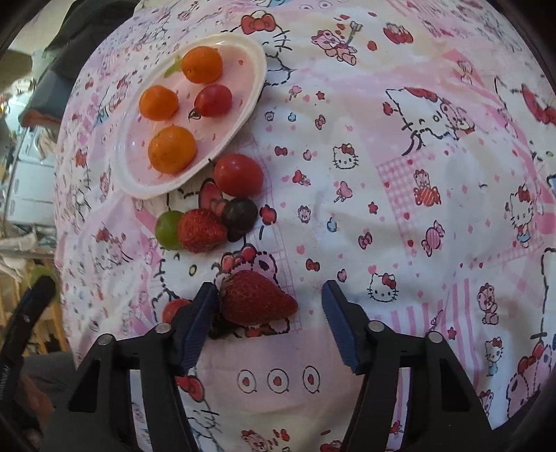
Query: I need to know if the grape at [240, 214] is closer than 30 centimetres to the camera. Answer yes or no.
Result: Yes
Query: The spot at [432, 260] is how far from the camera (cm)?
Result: Approx. 8.8 centimetres
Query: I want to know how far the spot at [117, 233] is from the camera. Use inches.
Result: Approx. 7.6 inches
